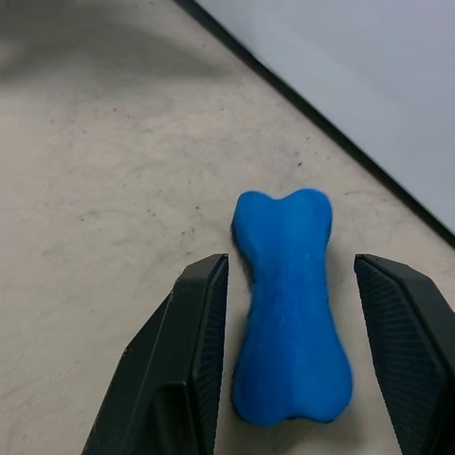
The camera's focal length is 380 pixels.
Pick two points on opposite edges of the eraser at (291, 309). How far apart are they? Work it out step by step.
True span ≈ 7.2 cm
Edge pixels: (291, 193), (292, 418)
Apparent span = √((292 - 291)² + (418 - 193)²) = 225 px
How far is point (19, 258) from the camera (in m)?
0.117
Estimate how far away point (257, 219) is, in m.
0.129
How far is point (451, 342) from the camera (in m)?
0.066
